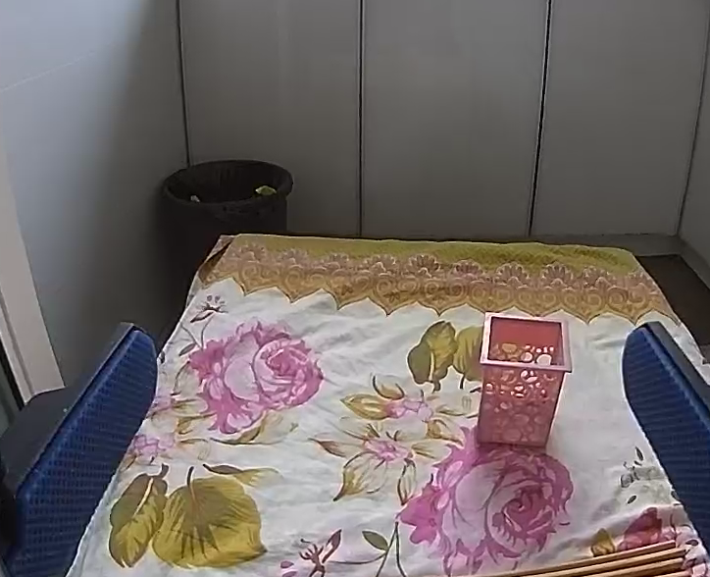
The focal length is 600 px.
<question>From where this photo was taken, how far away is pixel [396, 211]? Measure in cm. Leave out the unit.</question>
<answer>138.9</answer>
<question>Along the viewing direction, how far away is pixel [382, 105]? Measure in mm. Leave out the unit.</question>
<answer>1259</answer>
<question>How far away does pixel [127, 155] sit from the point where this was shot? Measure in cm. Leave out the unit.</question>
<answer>100.3</answer>
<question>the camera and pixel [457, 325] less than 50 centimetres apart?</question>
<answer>no</answer>
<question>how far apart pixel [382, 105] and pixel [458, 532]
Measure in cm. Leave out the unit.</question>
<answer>99.3</answer>
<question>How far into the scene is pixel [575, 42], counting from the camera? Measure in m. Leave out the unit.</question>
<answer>1.167</answer>
